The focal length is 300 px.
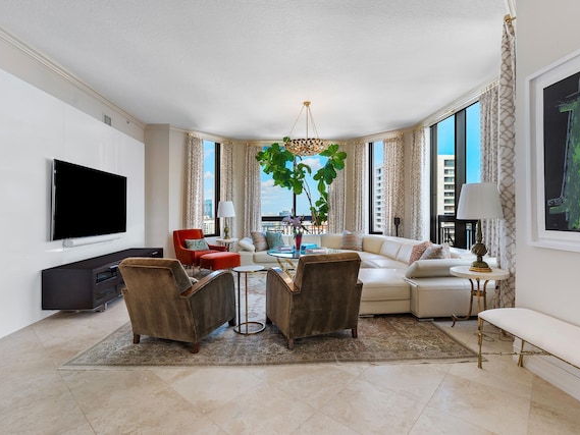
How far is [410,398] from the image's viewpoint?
1885 mm

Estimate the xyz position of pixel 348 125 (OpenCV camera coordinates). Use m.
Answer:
(1.18, -1.86, 6.13)

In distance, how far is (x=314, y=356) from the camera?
2457 millimetres

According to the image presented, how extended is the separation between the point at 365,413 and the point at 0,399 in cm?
224

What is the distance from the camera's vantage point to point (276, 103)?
4.84 m

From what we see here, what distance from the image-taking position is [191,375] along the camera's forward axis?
7.12 ft

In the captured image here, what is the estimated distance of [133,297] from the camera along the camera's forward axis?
2.61 m

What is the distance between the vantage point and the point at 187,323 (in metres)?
2.48

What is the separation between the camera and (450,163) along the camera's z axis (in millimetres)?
5173

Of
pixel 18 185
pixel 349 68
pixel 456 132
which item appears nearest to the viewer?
pixel 18 185

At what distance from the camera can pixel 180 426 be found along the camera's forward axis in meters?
1.65

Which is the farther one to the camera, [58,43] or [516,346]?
[58,43]

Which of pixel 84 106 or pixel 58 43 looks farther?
pixel 84 106

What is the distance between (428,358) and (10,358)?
335 cm

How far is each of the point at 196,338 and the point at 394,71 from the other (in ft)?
12.2

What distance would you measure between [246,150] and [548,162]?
597 centimetres

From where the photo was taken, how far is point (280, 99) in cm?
467

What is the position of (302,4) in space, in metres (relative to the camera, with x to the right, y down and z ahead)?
(0.10, -1.82, 2.57)

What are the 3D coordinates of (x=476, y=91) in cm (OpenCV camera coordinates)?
(260, -176, 422)

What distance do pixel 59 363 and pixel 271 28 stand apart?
3.41 metres

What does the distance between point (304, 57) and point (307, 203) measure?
437 centimetres

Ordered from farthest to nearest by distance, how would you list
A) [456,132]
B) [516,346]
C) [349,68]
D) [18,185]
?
[456,132] → [349,68] → [18,185] → [516,346]

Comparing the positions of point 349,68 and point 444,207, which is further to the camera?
point 444,207
